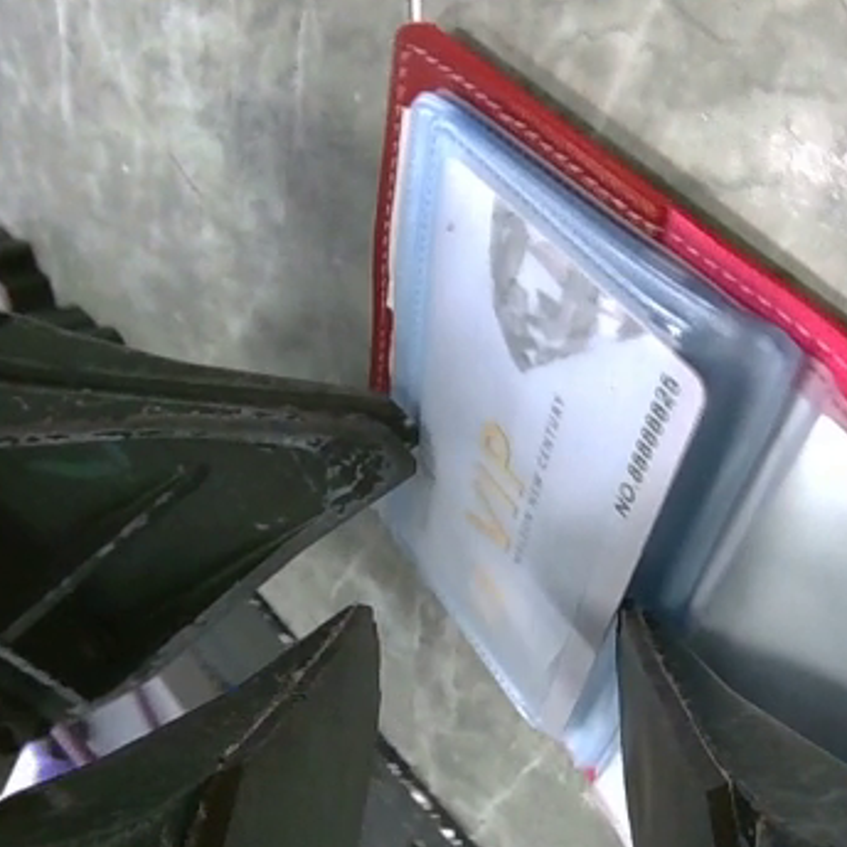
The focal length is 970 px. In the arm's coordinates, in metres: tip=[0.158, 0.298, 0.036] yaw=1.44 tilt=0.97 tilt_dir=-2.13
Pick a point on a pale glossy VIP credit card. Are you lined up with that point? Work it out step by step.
Pale glossy VIP credit card: at (555, 409)
Spot straight below the gripper: (553, 604)
Gap right in the image ~ 0.001 m
Gap up in the image ~ 0.034 m
Image right, in the arm's axes = (cos(yaw), sin(yaw)) = (cos(1.44), sin(1.44)) = (0.130, 0.991)
Image up, in the arm's axes = (-sin(yaw), cos(yaw)) = (-0.991, 0.130)
Move = gap right * image right + gap up * image up = 0.001 * (0.130, 0.991) + 0.034 * (-0.991, 0.130) = (-0.034, 0.005) m
Target = tip + move = (0.158, 0.298) + (-0.034, 0.005) = (0.124, 0.303) m
Distance to move = sqrt((-0.034)**2 + 0.005**2) = 0.034 m
Lined up (within 0.02 m)? 0.034 >= 0.02, so no
